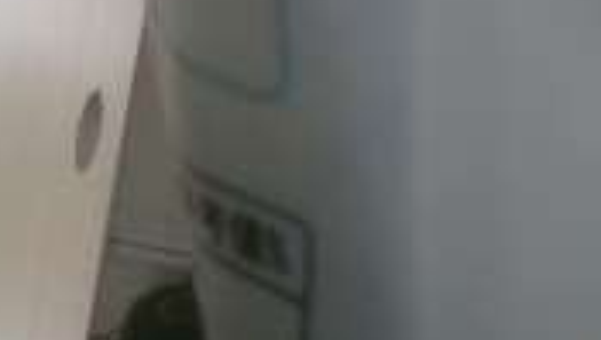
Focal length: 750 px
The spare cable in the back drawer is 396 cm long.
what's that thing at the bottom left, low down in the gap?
It's a dark, rounded object that's only partly in view, too blurry to name for sure.

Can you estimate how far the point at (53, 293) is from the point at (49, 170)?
Roughly 88 mm.

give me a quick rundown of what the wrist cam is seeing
The view is dim and blurry, and a pale curved surface with some printing fills most of it. On the left there's a light wood-look panel with a hole in it. A narrow gap between them shows a greyish background.

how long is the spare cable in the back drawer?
396 cm

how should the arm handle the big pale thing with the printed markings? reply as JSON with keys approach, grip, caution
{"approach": "back off first to get a full view of it", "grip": "gentle until the material is known", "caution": "it's very close to the camera, so move slowly to avoid bumping it"}

